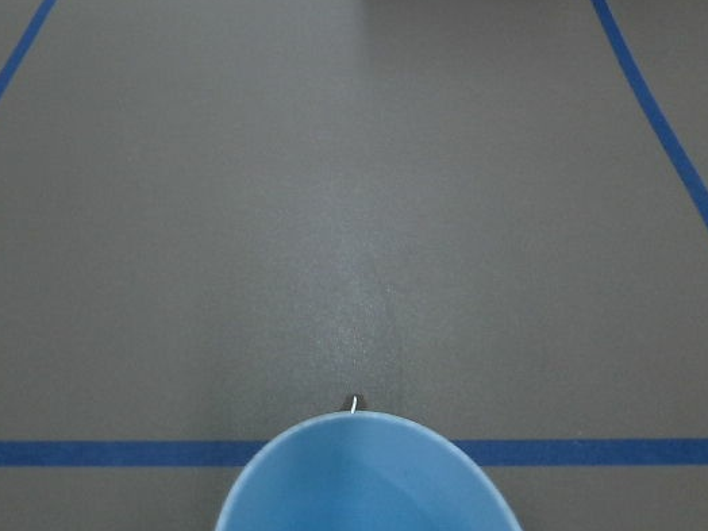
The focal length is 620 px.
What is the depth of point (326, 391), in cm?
24.9
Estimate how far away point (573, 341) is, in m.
0.26
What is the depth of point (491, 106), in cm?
36.2
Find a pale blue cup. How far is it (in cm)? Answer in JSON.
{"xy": [361, 493], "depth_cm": 16.7}
